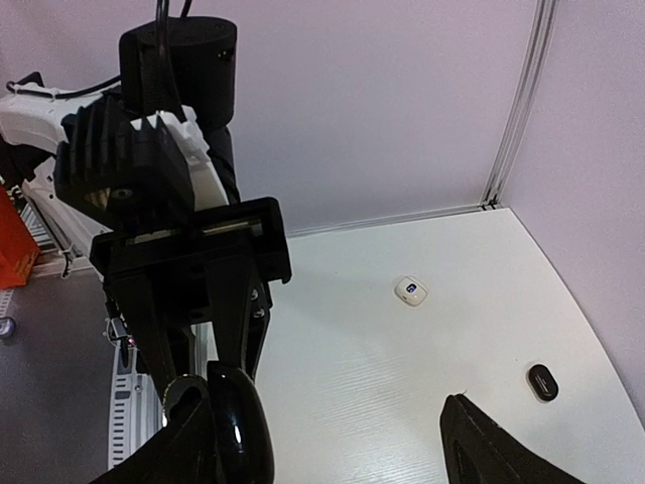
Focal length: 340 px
| closest between the surface at (56, 214) and the surface at (380, 131) | surface at (56, 214) |
| the surface at (225, 147) depth value (m) | 0.215 |
| range the surface at (621, 223) to the surface at (101, 347) (m) | 0.931 |
| foreground pick, the surface at (312, 45) vs the surface at (342, 152) | surface at (312, 45) |
